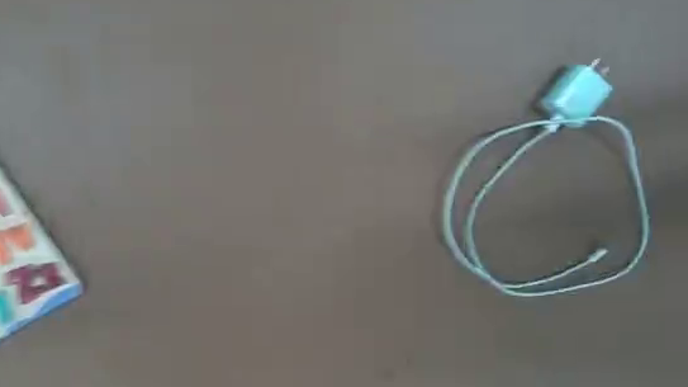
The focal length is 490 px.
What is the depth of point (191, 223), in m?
0.496
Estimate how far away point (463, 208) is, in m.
0.501
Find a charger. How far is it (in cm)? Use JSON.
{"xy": [575, 95], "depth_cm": 44.5}
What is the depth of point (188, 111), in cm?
46.5
